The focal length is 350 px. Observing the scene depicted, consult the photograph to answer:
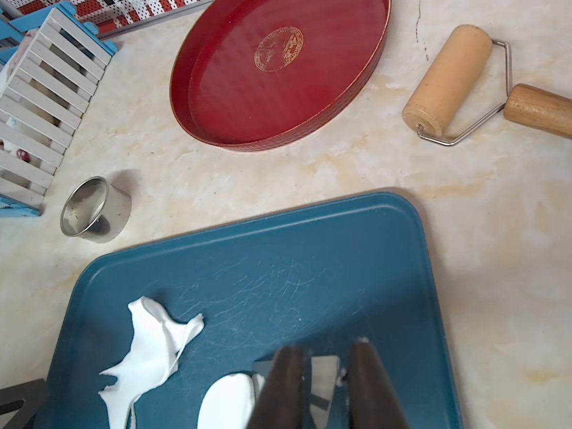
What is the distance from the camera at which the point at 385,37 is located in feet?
1.100

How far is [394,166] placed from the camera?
1.011ft

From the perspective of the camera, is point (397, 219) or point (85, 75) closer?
point (397, 219)

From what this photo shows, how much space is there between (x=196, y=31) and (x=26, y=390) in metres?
0.427

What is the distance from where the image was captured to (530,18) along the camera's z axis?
0.965 feet

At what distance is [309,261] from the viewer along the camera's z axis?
31.0cm

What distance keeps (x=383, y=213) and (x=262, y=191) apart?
13.4 centimetres

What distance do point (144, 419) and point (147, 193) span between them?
0.749 feet

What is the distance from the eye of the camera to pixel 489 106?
0.934 ft

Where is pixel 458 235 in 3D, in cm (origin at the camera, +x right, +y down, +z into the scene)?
(13.6, 1.5, 26.3)

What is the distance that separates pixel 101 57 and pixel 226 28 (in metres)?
0.251

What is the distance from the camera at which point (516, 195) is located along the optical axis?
9.94 inches

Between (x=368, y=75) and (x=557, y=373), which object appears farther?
(x=368, y=75)

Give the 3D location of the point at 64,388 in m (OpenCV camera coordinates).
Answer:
(-0.214, 0.156, 0.386)

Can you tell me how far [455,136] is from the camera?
0.289 metres

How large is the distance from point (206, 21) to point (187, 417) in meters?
0.462

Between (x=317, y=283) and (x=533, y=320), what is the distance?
15.7 cm

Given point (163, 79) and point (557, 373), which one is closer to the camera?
point (557, 373)

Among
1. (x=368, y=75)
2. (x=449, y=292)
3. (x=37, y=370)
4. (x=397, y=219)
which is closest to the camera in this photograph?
(x=449, y=292)

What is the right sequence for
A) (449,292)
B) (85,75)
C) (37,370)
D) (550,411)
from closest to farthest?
1. (550,411)
2. (449,292)
3. (37,370)
4. (85,75)

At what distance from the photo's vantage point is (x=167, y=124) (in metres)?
0.483

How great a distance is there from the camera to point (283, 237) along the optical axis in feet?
1.085

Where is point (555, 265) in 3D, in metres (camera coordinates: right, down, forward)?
(0.188, 0.033, 0.228)
